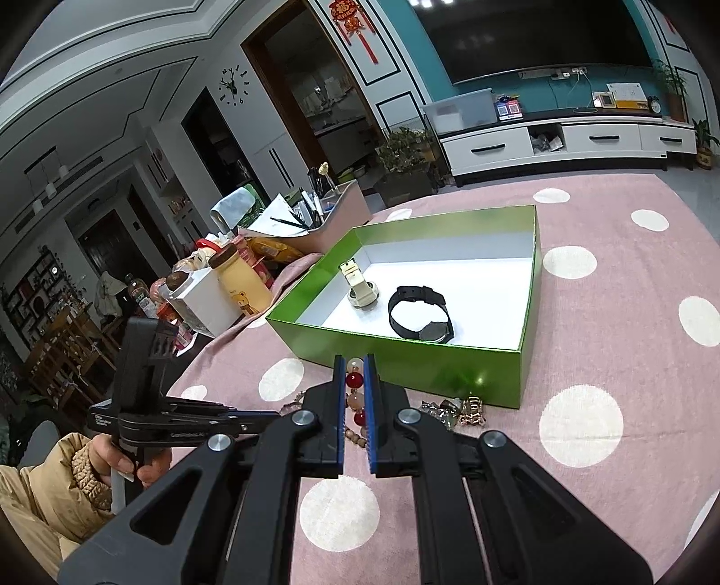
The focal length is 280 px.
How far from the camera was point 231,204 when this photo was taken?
67.3 cm

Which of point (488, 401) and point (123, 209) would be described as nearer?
point (488, 401)

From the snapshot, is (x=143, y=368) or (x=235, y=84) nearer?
(x=143, y=368)

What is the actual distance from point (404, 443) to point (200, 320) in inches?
20.62

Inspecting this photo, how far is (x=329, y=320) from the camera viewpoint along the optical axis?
1.263ft

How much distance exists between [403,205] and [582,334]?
19.00 inches

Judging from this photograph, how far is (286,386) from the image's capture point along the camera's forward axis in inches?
12.45

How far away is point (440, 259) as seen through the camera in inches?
14.86

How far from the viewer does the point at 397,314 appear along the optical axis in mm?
332

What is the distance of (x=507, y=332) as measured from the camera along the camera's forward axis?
0.768 feet

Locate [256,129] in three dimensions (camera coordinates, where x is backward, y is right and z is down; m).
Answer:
(-2.487, -1.076, -1.764)

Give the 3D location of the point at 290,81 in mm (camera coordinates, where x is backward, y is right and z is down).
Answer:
(-3283, -1015, -3255)

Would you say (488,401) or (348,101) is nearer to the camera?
(488,401)

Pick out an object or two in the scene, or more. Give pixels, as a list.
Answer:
- red-and-orange bead bracelet (354,380)

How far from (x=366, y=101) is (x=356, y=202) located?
1.818m

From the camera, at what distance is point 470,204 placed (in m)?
0.468

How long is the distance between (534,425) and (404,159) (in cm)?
203.1

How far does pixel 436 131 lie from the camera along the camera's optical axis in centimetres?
156.3
